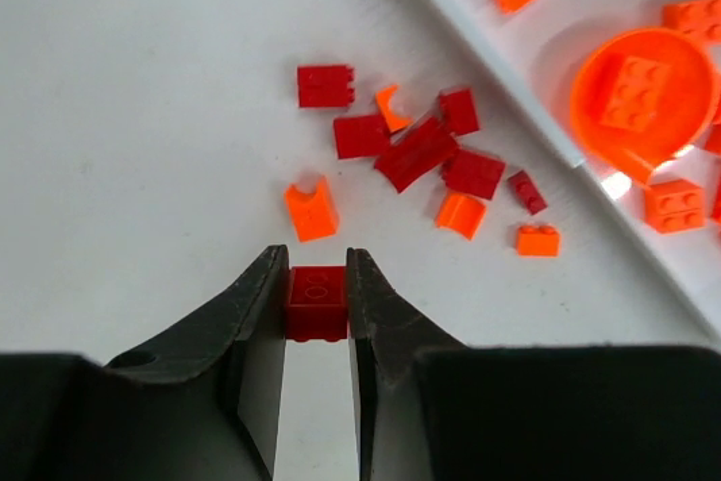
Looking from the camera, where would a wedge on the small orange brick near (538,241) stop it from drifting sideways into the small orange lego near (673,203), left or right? right
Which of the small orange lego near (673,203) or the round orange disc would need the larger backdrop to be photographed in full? the round orange disc
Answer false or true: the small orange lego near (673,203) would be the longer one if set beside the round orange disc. false
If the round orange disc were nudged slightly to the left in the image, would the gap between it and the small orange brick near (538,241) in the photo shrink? yes
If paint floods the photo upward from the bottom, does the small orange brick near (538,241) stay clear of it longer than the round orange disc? no
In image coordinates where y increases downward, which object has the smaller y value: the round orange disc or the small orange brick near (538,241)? the round orange disc
